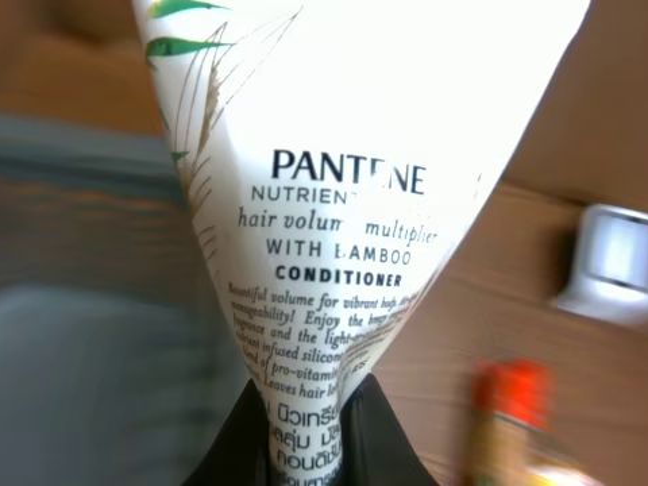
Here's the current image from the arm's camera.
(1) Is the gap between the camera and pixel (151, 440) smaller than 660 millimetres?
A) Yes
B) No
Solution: A
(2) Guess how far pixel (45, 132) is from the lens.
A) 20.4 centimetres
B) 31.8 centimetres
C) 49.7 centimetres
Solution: C
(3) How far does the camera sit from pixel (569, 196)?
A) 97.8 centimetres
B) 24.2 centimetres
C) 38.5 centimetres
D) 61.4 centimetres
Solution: D
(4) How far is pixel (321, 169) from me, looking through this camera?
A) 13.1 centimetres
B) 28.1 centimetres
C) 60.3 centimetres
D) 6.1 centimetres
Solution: D
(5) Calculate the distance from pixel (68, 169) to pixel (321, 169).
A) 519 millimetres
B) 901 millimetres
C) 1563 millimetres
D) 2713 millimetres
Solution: A
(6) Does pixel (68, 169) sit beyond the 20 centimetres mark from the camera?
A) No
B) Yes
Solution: B
